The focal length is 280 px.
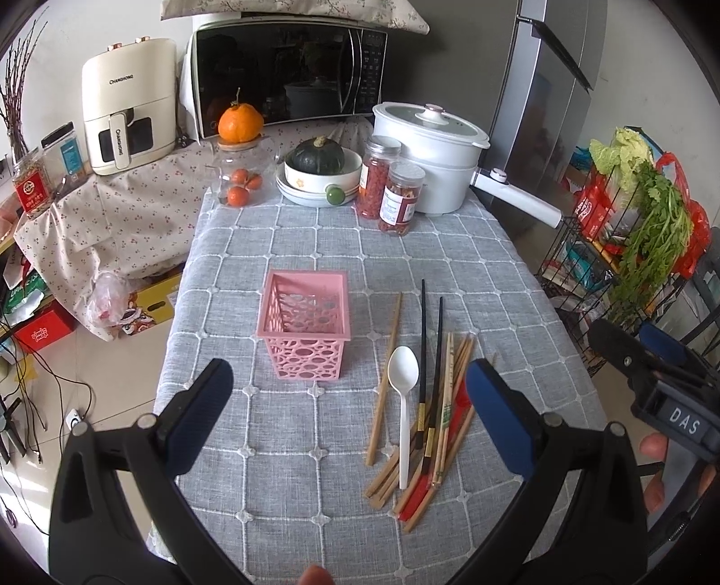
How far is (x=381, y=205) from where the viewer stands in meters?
0.47

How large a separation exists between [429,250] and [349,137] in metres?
0.44

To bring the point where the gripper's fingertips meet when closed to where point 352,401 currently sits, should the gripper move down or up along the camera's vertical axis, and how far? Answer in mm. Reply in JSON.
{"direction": "down", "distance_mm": 91}

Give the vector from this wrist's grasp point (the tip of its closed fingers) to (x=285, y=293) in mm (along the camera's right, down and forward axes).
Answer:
(-64, -25, 150)

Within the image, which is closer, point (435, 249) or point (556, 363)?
point (556, 363)

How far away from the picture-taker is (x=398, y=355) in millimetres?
306

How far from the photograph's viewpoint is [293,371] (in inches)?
10.70

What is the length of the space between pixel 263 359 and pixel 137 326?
22.19 inches

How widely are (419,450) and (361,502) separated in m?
0.08

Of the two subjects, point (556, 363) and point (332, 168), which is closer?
point (556, 363)

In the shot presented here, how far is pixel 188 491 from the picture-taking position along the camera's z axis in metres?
0.18

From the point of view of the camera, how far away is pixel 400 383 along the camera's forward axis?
0.29 metres

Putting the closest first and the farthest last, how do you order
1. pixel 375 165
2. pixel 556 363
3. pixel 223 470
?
1. pixel 223 470
2. pixel 556 363
3. pixel 375 165

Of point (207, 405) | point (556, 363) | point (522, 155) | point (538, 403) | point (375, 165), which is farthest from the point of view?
point (522, 155)

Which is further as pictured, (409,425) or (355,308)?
(355,308)

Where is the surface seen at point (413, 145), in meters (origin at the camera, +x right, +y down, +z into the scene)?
(0.111, -0.232, 0.415)

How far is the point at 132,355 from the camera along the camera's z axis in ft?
1.85

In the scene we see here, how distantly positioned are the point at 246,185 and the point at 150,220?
26.0cm

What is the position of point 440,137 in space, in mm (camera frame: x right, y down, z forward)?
(151, -237, 389)

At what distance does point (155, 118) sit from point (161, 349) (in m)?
0.57

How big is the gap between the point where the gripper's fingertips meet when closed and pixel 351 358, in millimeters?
190

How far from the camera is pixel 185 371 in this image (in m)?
0.27

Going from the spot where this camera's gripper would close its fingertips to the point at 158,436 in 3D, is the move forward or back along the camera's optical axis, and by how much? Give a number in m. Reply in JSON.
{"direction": "back", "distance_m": 0.074}

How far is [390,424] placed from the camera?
10.27 inches

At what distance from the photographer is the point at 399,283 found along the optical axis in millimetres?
399

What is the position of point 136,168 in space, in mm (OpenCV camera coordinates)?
(-462, -252, 433)

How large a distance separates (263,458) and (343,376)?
0.13 m
